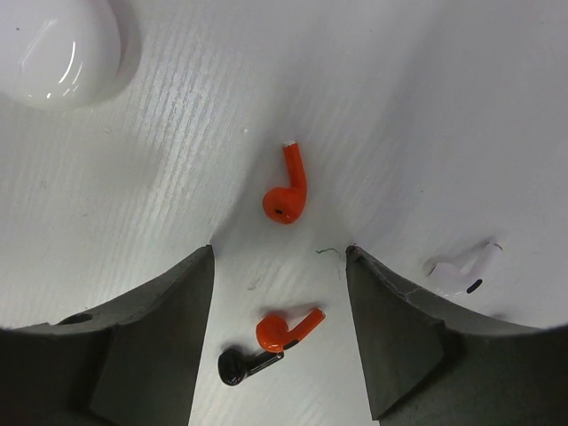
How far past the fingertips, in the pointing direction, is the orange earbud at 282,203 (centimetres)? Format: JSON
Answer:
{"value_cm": 0.6}
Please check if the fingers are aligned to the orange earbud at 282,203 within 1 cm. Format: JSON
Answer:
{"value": false}
